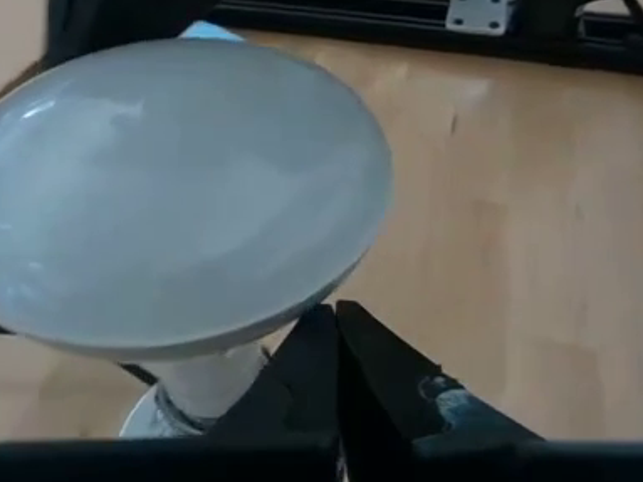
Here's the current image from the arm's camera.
The 3D distance between pixel (4, 150) and pixel (292, 257) comes to 6.1 centimetres.
From the lens, pixel (41, 5) is about 52.7 centimetres away.
From the lens, pixel (569, 155) is about 37.9 centimetres away.
A straight line from pixel (79, 167) to pixel (41, 5) would be 53.8 centimetres long.
